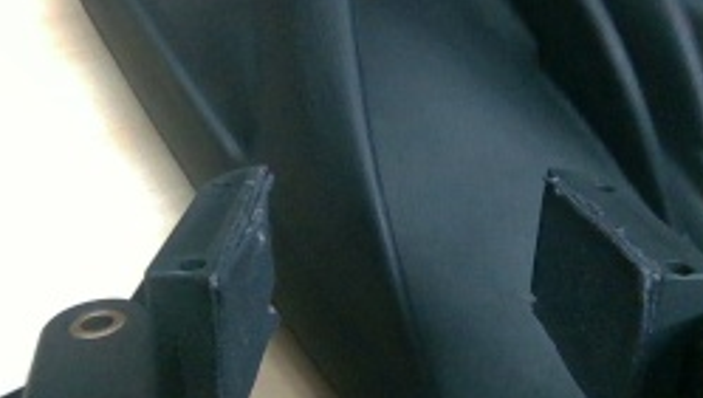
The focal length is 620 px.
**Question:** which one closer to camera, the surface at 306,117 or the surface at 631,103?
**Answer:** the surface at 306,117

**Question:** The surface at 119,337 is how far from the camera in centimetres?
**Answer:** 6.8 cm

**Question:** is the surface at 311,348 further away than 6 cm from cam
Reply YES or NO.
**Answer:** YES

**Question:** How far away does the surface at 331,294 sit from the point where this was shot in centimetres?
**Answer:** 11.4 cm

**Question:** What's the depth of the surface at 405,340 in this frame in centimetres?
**Answer:** 11.0 cm

**Question:** What's the range from the camera to the surface at 402,97 in centimetres?
**Answer:** 19.2 cm

